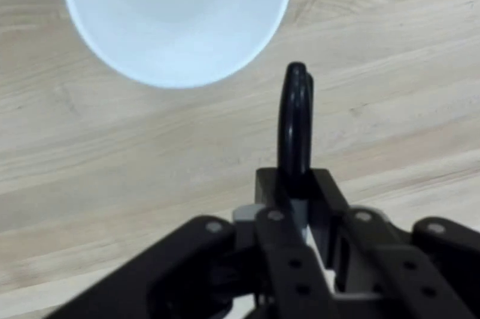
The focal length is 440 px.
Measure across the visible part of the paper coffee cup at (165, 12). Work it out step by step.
True span ≈ 8.6 cm
Endpoints: (69, 12), (284, 12)
Span in pixels = 284 − 69 = 215 px
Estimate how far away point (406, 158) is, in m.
0.412
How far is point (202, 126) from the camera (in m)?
0.351
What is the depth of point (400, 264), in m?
0.098
